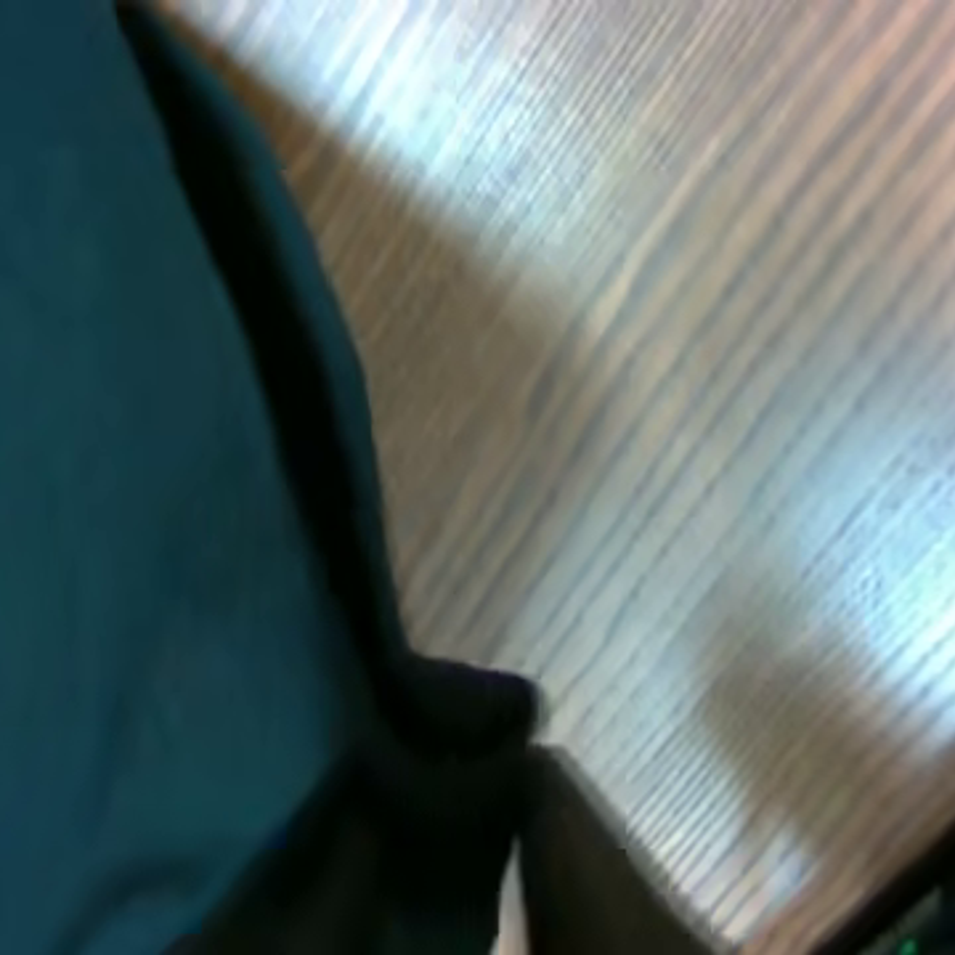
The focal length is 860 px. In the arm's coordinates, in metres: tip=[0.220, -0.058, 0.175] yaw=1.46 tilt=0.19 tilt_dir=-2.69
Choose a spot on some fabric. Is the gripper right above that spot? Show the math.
Fabric: at (35, 714)
Where the gripper would land: (512, 429)
Offset right in the picture ≈ -0.157 m
Offset up in the picture ≈ -0.096 m
Picture right, in the arm's axes = (cos(yaw), sin(yaw)) = (cos(1.46), sin(1.46)) = (0.111, 0.994)
Picture up, in the arm's axes = (-sin(yaw), cos(yaw)) = (-0.994, 0.111)
Move = offset right * picture right + offset up * picture up = -0.157 * (0.111, 0.994) + (-0.096) * (-0.994, 0.111) = (0.078, -0.167) m
Goal = tip + move = (0.220, -0.058) + (0.078, -0.167) = (0.298, -0.225) m
Distance to move = sqrt(0.078^2 + (-0.167)^2) = 0.184 m
Lined up (within 0.02 m)? 0.184 >= 0.02, so no
